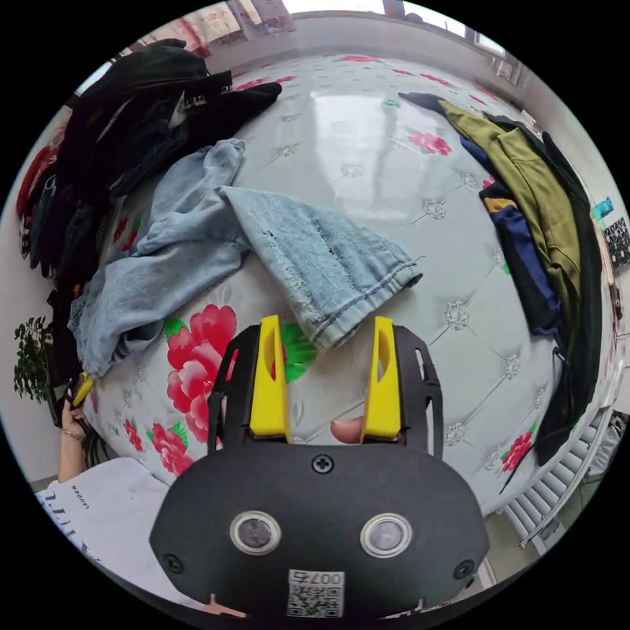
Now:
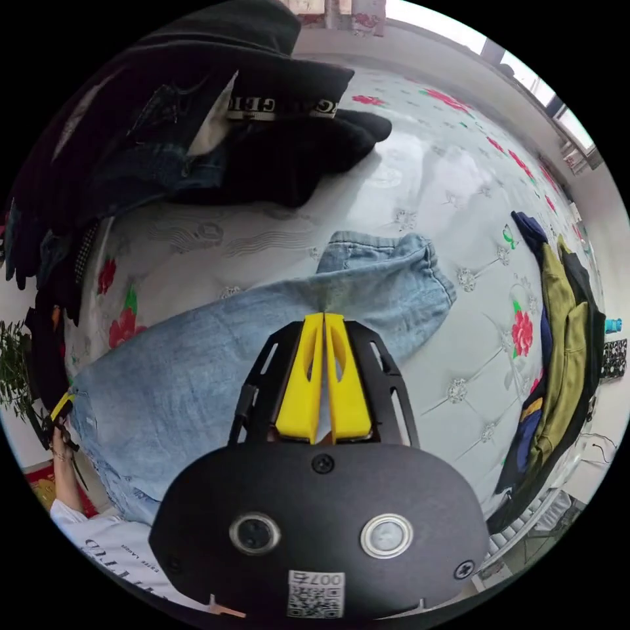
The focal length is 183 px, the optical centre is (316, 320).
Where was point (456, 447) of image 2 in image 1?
[392, 216]
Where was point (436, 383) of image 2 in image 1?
[331, 168]
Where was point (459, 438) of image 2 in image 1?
[390, 206]
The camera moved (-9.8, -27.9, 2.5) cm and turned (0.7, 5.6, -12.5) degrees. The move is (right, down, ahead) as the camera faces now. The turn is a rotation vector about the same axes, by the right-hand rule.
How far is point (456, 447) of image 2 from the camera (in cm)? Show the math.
Match in image 1: (392, 216)
Lens distortion: too large to triangulate
Depth ≈ 17.5 cm
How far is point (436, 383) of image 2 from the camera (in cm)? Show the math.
Match in image 1: (331, 168)
Lens distortion: too large to triangulate
Depth ≈ 18.6 cm
